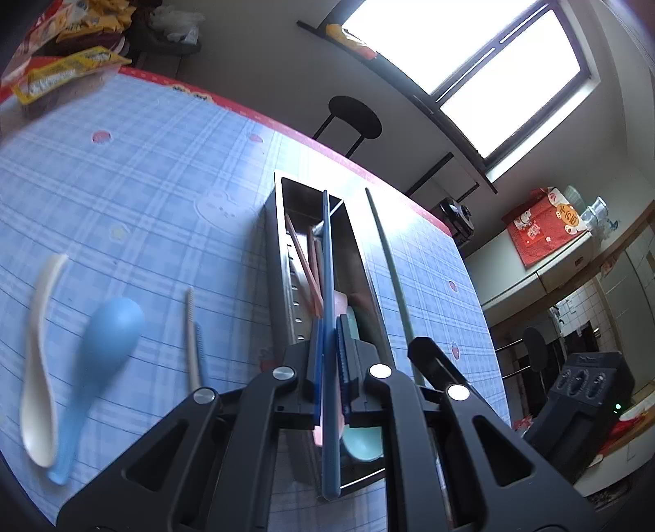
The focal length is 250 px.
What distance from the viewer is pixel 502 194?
1.447m

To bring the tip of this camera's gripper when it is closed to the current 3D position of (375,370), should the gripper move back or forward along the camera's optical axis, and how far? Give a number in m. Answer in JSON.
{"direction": "back", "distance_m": 0.051}

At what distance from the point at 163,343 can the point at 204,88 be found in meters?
1.158

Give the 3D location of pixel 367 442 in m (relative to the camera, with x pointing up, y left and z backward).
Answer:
(-0.138, -0.030, -0.156)

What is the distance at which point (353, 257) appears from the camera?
25.9 centimetres

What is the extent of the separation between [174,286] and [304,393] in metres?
0.142

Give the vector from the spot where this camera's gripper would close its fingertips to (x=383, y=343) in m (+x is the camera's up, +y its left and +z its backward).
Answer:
(-0.034, -0.048, -0.074)

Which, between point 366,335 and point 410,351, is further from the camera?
point 366,335

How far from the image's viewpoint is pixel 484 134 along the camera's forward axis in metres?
1.259

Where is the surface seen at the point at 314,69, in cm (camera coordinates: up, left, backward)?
(82.1, 5.5, -84.5)

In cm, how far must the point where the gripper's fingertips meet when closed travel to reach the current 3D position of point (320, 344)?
3.1

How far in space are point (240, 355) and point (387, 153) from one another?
1.305m

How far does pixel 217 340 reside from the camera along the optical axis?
0.537 ft

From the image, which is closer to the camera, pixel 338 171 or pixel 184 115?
pixel 184 115

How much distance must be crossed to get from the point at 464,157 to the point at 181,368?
159.1 centimetres

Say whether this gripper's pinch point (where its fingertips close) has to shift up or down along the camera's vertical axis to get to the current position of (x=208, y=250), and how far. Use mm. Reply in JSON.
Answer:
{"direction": "up", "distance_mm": 45}

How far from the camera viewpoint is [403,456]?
4.5cm

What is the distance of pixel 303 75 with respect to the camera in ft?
2.821

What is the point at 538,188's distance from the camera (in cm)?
132.9

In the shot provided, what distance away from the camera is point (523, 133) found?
1.165m

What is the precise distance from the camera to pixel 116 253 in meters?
0.142

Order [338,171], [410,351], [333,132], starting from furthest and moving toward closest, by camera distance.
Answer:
[333,132] > [338,171] > [410,351]

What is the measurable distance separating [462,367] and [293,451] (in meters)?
0.311

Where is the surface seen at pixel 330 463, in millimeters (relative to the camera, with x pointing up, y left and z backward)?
(-78, -1, -75)

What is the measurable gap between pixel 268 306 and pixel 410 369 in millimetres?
181

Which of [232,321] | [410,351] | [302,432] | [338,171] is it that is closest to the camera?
[302,432]

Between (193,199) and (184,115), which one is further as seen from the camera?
(184,115)
